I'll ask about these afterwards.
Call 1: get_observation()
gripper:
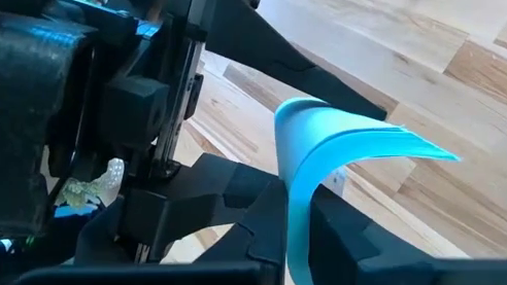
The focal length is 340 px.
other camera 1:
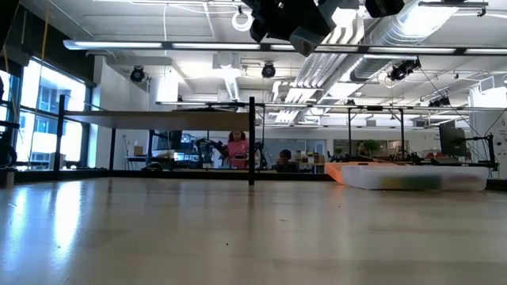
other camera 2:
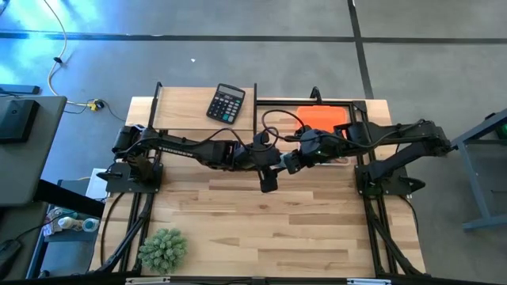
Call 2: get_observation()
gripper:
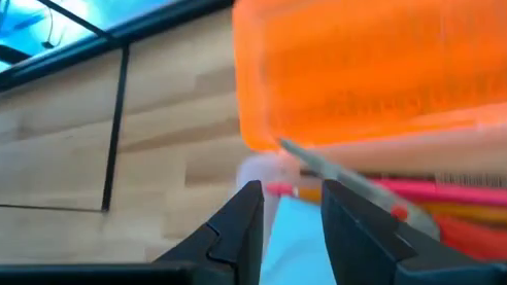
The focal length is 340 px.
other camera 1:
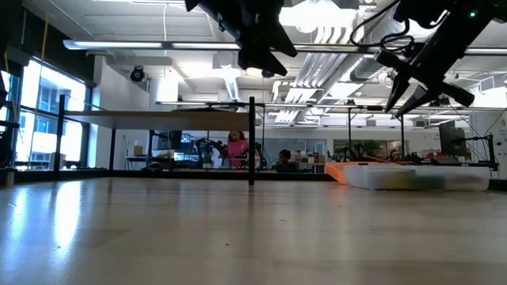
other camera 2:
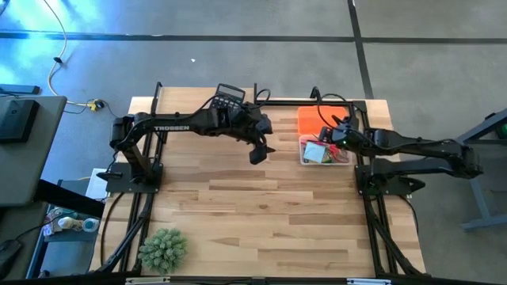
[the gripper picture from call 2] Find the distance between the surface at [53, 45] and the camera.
Relative to the camera, the surface at [53, 45] sits at a depth of 486 mm.
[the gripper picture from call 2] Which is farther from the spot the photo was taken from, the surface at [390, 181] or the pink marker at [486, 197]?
For the surface at [390, 181] versus the pink marker at [486, 197], the deeper object is the surface at [390, 181].
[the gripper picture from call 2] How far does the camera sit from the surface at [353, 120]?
Seen from the camera, the surface at [353, 120] lies at a depth of 252 mm.
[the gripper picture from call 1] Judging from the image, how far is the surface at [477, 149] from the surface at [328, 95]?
distance from the surface at [477, 149] to the surface at [328, 95] is roughly 251 mm
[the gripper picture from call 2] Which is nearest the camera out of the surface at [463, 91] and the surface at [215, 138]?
Of the surface at [463, 91] and the surface at [215, 138], nearest the camera position is the surface at [463, 91].
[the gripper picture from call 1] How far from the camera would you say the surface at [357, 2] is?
The surface at [357, 2] lies at roughly 374 mm from the camera.
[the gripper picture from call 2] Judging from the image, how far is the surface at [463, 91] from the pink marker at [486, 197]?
The 3D distance between the surface at [463, 91] and the pink marker at [486, 197] comes to 71 mm.
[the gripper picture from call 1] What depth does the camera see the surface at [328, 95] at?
The surface at [328, 95] has a depth from the camera of 124 mm.
